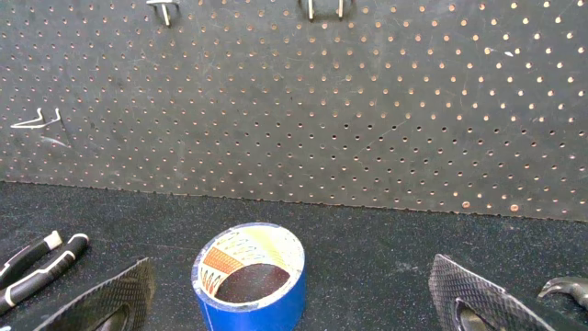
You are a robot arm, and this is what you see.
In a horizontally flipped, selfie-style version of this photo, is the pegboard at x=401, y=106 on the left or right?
left

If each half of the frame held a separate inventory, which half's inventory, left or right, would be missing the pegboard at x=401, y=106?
left

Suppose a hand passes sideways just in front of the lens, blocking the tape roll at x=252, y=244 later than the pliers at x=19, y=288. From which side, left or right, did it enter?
left

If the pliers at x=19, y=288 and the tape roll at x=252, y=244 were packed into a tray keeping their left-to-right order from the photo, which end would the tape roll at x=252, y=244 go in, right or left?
right

